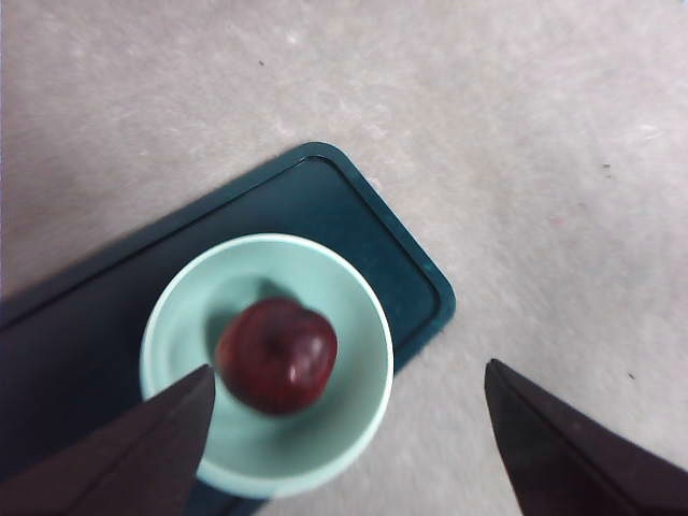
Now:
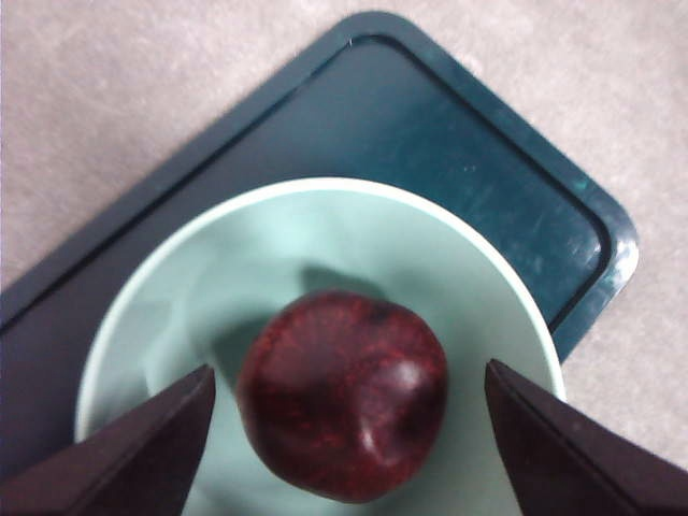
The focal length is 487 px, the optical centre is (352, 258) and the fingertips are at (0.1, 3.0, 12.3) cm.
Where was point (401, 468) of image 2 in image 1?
[309, 391]
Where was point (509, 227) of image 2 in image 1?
[384, 283]
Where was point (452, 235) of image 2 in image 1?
[349, 278]
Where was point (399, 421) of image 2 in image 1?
[310, 366]
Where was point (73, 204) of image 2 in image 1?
[116, 223]
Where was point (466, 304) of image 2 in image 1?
[352, 317]
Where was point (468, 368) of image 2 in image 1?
[348, 357]
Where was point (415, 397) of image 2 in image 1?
[320, 355]
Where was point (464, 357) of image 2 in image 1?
[348, 350]
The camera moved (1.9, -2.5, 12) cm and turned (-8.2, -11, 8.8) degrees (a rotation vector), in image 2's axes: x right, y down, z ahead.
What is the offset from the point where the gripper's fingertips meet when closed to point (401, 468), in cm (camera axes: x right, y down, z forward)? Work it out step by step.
In image 1: (309, 391)
Lens distortion: small
With the camera's turn undone = (309, 391) rotated by (8.2, 11, -8.8) degrees = (418, 317)
Parallax in y = 317 - 468 = -151 px
Pixels from centre = 317 - 258 = 59 px
Depth = (focal length * move down - pixels from centre * move ahead) / parallax = (487 * (-2.5) - 59 * 12) / (-151) = (-1217.5 - 708) / (-151) = -1925.5 / (-151) = 12.8 cm
Right of the camera = (x - centre x) * depth / focal length = (401 - 352) * 12.8 / 487 = 1.3 cm
Down from the camera = (y - centre y) * depth / focal length = (468 - 258) * 12.8 / 487 = 5.5 cm
Offset = (right, down, depth) - fingertips = (1.3, 5.5, 12.8) - (0.1, 3.0, 12.3) = (1.2, 2.5, 0.5) cm
Is that point where the fingertips would close? no
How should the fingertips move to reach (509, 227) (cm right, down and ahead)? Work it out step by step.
In image 1: (384, 283)
Lens distortion: small
With the camera's turn undone = (384, 283) rotated by (8.2, 11, -8.8) degrees = (479, 200)
Parallax in x = 479 - 509 = -30 px
Pixels from centre = 479 - 352 = 127 px
Depth = (focal length * move right - pixels from centre * move ahead) / parallax = (487 * 1.9 - 127 * 12) / (-30) = (925.3 - 1524) / (-30) = -598.7 / (-30) = 20.0 cm
Right of the camera = (x - centre x) * depth / focal length = (509 - 352) * 20.0 / 487 = 6.4 cm
Down from the camera = (y - centre y) * depth / focal length = (227 - 258) * 20.0 / 487 = -1.3 cm
Offset = (right, down, depth) - fingertips = (6.4, -1.3, 20.0) - (0.1, 3.0, 12.3) = (6.3, -4.3, 7.7) cm
Is that point where the fingertips would close? no
